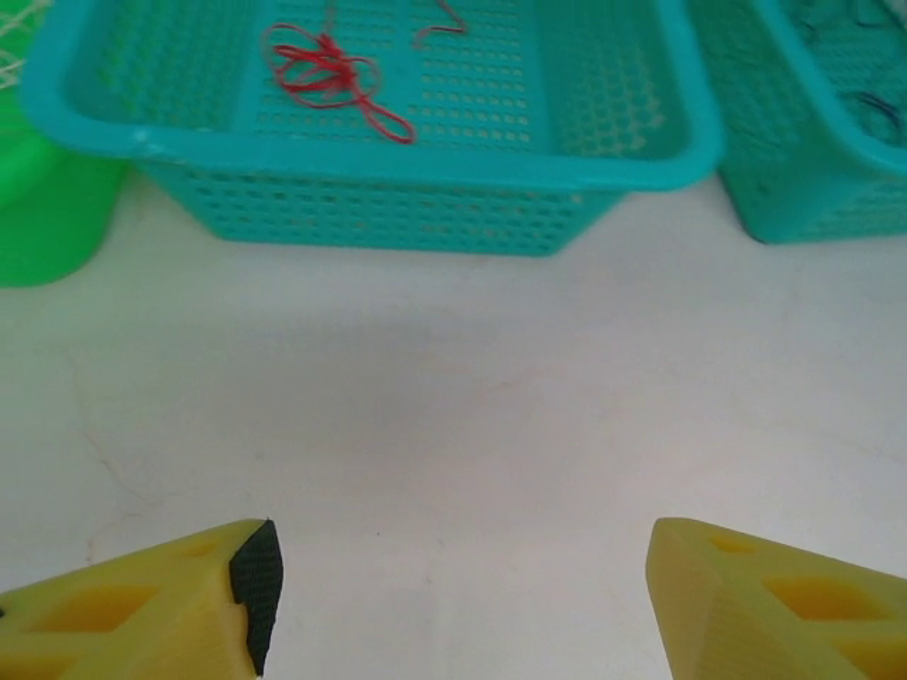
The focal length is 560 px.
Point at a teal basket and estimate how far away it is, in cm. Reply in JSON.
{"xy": [569, 105], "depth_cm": 32.9}
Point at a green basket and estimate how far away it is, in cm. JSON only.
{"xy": [58, 194], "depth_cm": 23.6}
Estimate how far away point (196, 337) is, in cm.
27.2
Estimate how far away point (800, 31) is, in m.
0.42
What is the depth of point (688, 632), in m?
0.08
